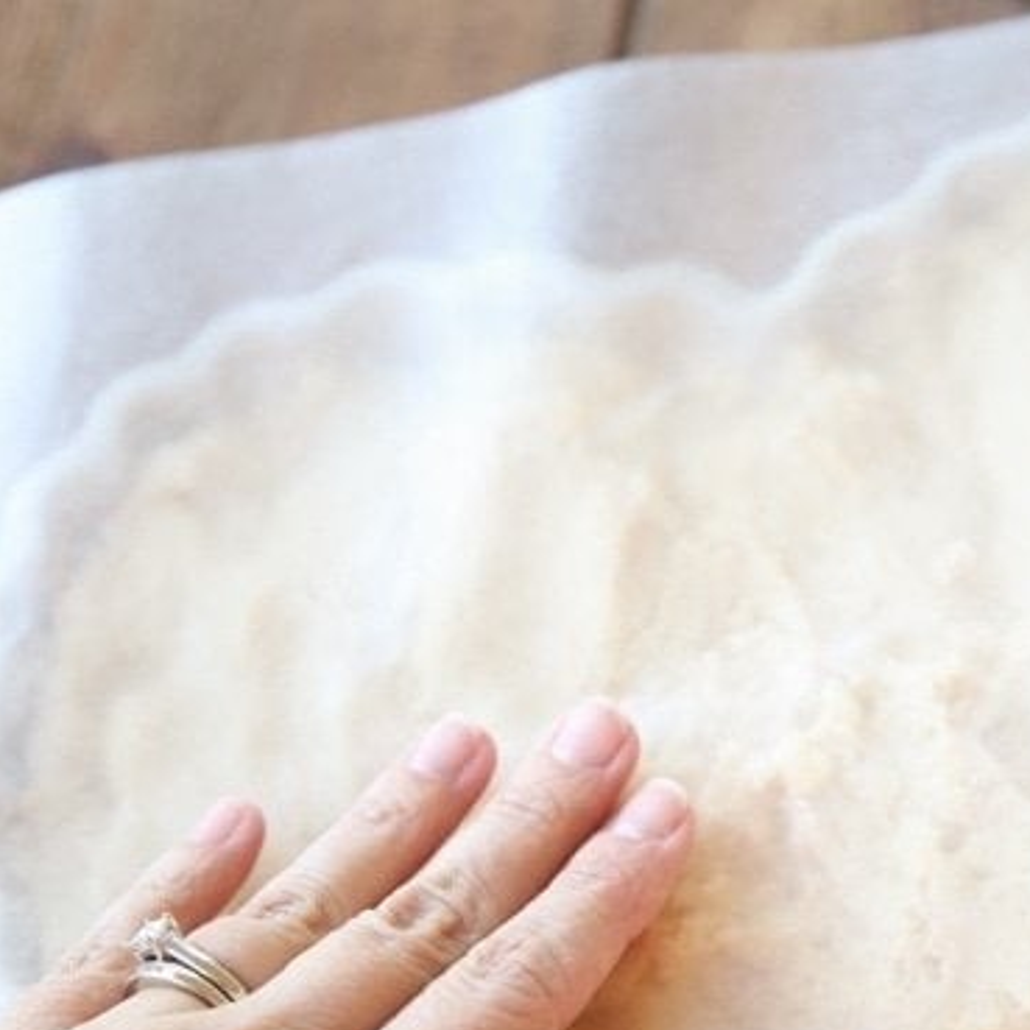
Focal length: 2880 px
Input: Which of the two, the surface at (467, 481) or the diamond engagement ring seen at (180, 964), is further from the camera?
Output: the surface at (467, 481)
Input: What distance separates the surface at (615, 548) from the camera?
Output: 52.1 centimetres
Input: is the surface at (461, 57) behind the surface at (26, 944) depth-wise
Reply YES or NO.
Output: YES
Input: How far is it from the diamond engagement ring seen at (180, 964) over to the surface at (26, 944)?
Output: 6.3 centimetres
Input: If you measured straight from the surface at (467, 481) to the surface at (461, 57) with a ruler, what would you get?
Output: 10.4 centimetres
